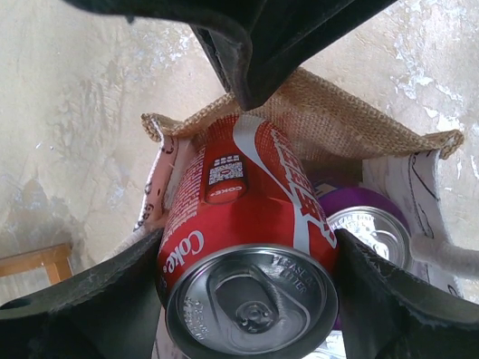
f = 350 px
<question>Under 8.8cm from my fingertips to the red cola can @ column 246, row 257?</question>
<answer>yes</answer>
